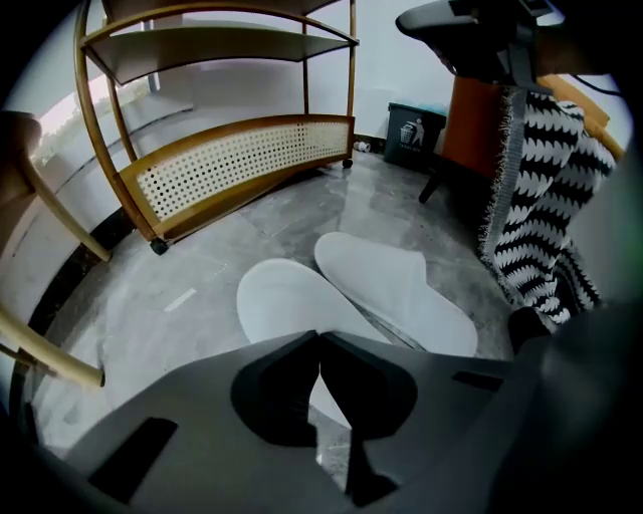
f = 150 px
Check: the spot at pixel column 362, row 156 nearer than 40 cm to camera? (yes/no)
No
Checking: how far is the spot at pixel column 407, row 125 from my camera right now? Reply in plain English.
The spot at pixel column 407, row 125 sits about 50.6 cm away.
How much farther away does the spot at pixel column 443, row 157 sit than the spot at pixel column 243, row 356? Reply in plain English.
Around 19.7 cm deeper.
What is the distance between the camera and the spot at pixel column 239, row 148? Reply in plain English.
Somewhere near 25.5 cm.
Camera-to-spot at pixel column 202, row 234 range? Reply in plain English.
It's roughly 28.8 cm from the lens.
